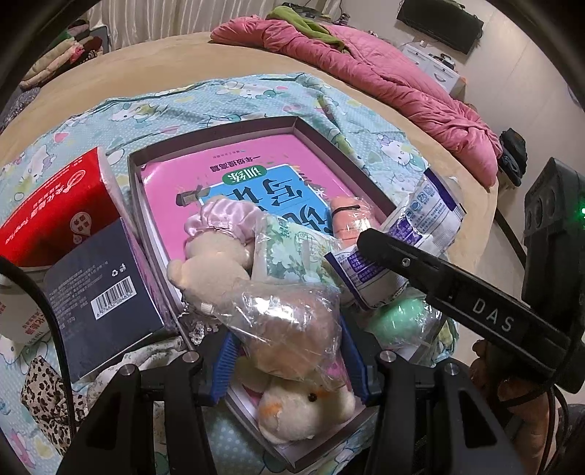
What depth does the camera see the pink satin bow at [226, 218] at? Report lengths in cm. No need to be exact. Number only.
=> 15
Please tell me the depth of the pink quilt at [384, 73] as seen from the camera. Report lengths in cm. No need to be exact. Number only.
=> 49
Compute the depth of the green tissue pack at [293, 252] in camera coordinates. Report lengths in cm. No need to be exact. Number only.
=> 15
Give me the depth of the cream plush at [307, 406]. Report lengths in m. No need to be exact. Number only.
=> 0.10
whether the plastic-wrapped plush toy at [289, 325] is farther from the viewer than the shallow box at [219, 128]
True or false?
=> False
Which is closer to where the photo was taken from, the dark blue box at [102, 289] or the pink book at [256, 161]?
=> dark blue box
